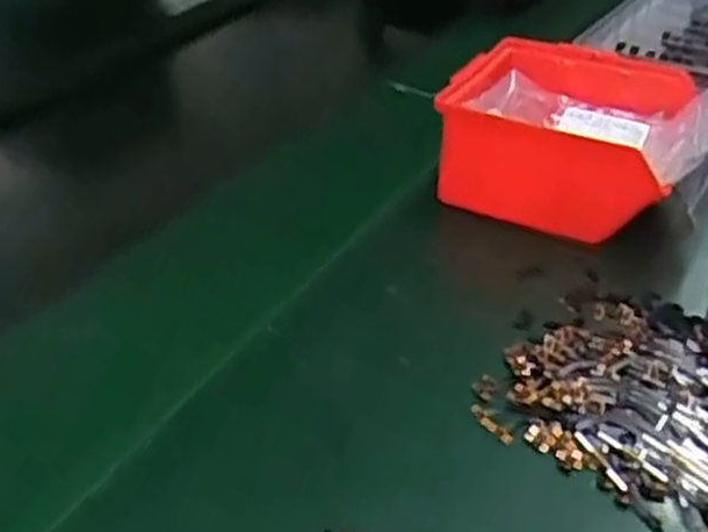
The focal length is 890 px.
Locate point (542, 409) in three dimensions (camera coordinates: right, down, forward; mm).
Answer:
(80, 61, 377)

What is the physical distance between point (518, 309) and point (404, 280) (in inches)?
2.43

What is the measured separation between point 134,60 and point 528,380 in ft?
2.963

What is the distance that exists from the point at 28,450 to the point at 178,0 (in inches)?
34.19

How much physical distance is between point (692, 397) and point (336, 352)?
0.157 meters

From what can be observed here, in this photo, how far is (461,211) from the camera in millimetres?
514

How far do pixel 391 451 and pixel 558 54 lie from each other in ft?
0.946

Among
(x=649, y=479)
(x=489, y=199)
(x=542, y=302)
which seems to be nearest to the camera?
(x=649, y=479)

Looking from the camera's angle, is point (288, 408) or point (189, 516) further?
point (288, 408)

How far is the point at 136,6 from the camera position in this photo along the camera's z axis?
1.127 meters

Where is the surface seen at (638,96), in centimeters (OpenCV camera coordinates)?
(16.9, -10.0, 52.7)

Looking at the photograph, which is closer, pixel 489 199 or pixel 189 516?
pixel 189 516

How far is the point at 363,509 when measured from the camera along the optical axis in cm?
34.9

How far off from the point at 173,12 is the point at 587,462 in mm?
956

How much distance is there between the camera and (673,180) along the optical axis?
448 mm

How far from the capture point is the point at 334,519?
34.8 cm

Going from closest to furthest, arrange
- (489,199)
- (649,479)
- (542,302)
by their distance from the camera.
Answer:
(649,479), (542,302), (489,199)

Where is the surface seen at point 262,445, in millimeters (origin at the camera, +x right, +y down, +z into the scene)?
(-38, 75, 373)

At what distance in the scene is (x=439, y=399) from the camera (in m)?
0.390

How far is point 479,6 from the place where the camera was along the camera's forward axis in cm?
77.6

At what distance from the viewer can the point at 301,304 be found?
0.440m

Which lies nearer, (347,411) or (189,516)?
(189,516)

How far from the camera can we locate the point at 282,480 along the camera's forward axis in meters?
0.363
